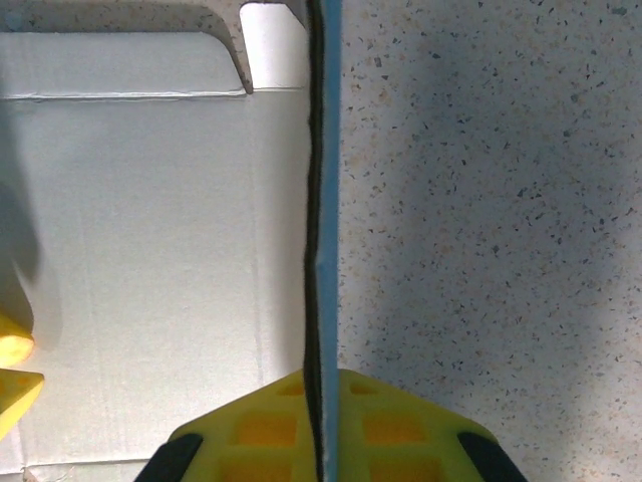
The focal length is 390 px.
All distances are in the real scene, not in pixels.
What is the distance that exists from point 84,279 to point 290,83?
0.141 metres

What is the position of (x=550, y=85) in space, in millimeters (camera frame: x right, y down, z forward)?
(113, -79, 193)

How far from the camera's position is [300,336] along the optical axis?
20.9 cm

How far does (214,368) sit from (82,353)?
6.8 cm

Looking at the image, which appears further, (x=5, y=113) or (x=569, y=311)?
(x=569, y=311)

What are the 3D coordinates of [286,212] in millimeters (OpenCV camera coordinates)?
(-18, -16, 197)

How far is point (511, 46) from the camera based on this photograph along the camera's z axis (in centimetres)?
18.9

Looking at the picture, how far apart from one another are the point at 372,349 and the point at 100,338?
0.468ft

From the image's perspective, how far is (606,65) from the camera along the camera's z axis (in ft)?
0.634

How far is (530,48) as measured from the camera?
190mm

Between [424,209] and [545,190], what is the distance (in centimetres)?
6.4

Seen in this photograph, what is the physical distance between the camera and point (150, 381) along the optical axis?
207mm

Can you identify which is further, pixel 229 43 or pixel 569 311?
pixel 569 311

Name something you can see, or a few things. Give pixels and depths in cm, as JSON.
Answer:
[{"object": "box floor", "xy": [150, 221], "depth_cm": 19.4}]

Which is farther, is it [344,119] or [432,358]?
[432,358]

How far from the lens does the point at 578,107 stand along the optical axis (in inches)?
7.71

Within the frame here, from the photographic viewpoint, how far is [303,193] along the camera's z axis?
0.196m

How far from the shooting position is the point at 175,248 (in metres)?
0.196
